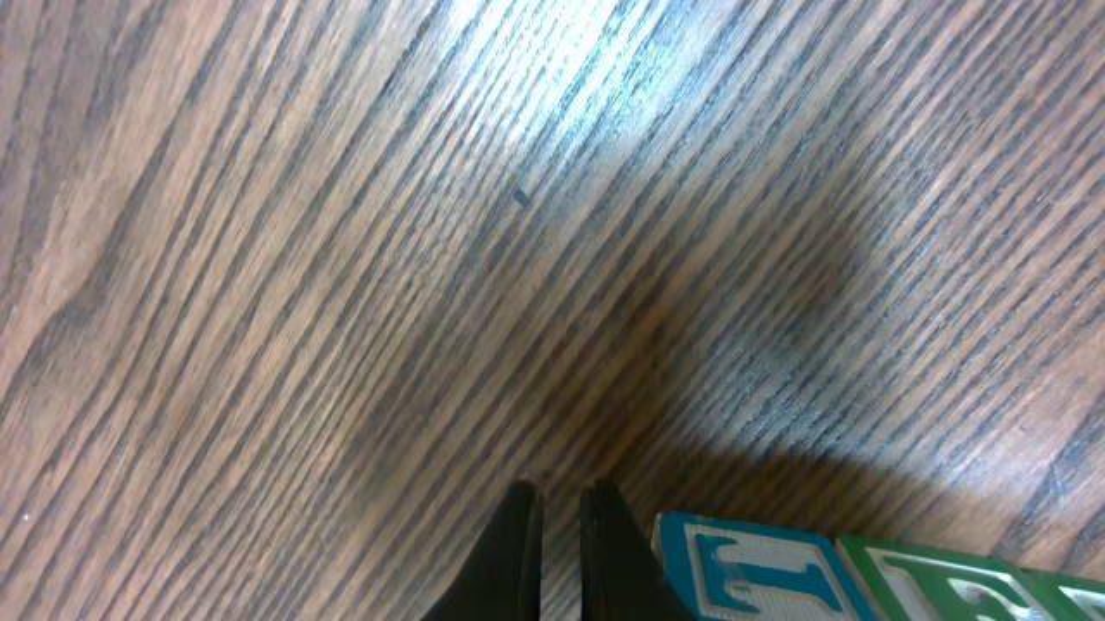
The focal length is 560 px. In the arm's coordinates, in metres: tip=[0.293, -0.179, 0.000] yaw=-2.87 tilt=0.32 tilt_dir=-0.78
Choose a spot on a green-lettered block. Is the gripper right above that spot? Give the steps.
Green-lettered block: at (1076, 592)
Going straight down, the gripper lands at: (557, 487)
Gap right in the picture: about 0.084 m
Gap up in the picture: about -0.009 m
Picture right, in the arm's axes = (cos(yaw), sin(yaw)) = (cos(-2.87), sin(-2.87)) = (-0.963, -0.268)
Picture up, in the arm's axes = (-sin(yaw), cos(yaw)) = (0.268, -0.963)
Move = gap right * picture right + gap up * picture up = 0.084 * (-0.963, -0.268) + (-0.009) * (0.268, -0.963) = (-0.083, -0.014) m
New position = tip + move = (0.293, -0.179) + (-0.083, -0.014) = (0.210, -0.193) m
Length of the move = sqrt((-0.083)^2 + (-0.014)^2) = 0.084 m
Lined up (within 0.02 m)? 0.084 >= 0.02, so no
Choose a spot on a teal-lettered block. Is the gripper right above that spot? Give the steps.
Teal-lettered block: at (750, 571)
Going straight down, the gripper lands at: (557, 487)
Gap right in the picture: about 0.031 m
Gap up in the picture: about -0.003 m
Picture right, in the arm's axes = (cos(yaw), sin(yaw)) = (cos(-2.87), sin(-2.87)) = (-0.963, -0.268)
Picture up, in the arm's axes = (-sin(yaw), cos(yaw)) = (0.268, -0.963)
Move = gap right * picture right + gap up * picture up = 0.031 * (-0.963, -0.268) + (-0.003) * (0.268, -0.963) = (-0.031, -0.005) m
New position = tip + move = (0.293, -0.179) + (-0.031, -0.005) = (0.262, -0.184) m
Length of the move = sqrt((-0.031)^2 + (-0.005)^2) = 0.031 m
Lined up (within 0.02 m)? 0.031 >= 0.02, so no
